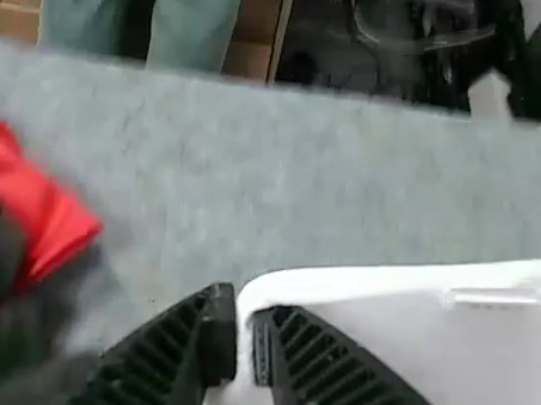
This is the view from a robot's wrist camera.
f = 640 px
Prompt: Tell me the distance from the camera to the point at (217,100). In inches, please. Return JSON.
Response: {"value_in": 16}

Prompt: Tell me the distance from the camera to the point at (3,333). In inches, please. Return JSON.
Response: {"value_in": 10}

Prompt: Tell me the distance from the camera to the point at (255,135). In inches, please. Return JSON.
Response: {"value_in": 16}

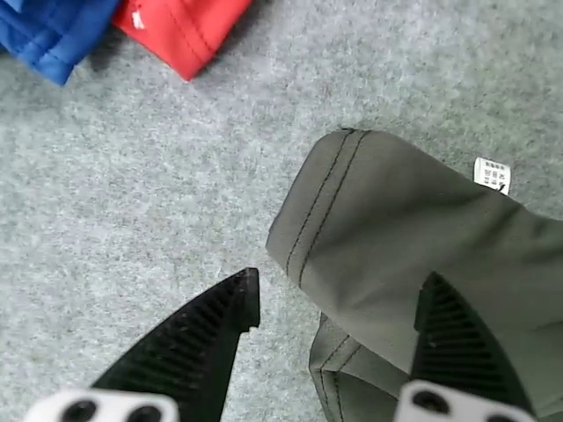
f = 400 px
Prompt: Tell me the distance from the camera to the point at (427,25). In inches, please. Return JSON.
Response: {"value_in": 6}

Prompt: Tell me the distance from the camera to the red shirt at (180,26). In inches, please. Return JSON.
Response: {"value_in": 5}

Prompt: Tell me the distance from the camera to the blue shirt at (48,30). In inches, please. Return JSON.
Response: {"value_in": 6}

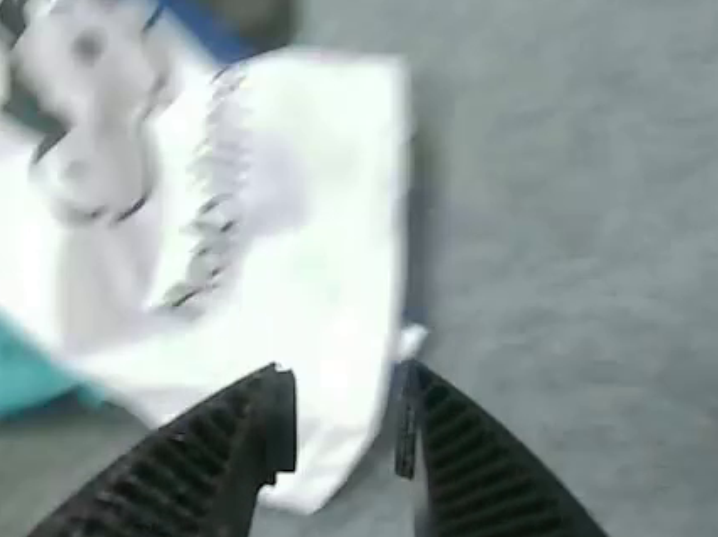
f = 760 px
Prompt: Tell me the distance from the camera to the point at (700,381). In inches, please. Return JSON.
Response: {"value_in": 12}

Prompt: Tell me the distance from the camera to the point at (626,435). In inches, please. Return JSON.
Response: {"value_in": 11}

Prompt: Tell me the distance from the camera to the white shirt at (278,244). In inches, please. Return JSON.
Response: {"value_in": 12}

